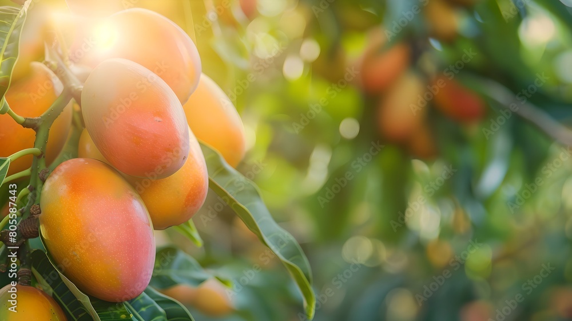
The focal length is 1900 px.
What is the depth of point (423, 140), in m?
2.44
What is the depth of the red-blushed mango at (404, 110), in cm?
236.5
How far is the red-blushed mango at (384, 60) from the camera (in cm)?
235.4
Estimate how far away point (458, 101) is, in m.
2.33
